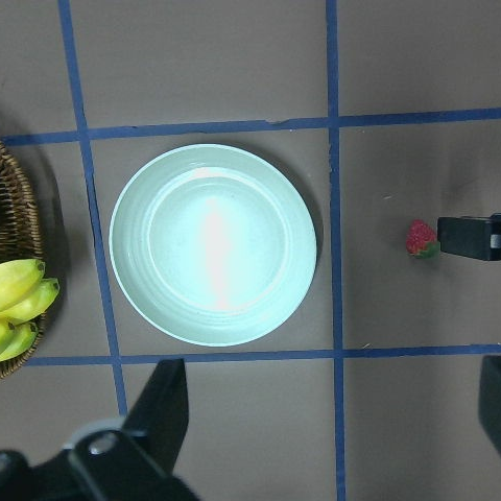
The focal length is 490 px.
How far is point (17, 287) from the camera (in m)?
0.405
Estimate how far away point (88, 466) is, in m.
0.092
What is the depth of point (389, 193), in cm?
47.0
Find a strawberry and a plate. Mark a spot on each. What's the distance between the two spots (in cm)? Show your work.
Strawberry: at (422, 244), depth ≈ 45.6 cm
Plate: at (213, 242), depth ≈ 48.0 cm
Offset in the image plane ≈ 19.9 cm
Depth offset = 48.0 − 45.6 = 2.4 cm
Distance = √(offset in the image plane² + depth offset²) = √(19.9² + 2.4²) = 20.0 cm
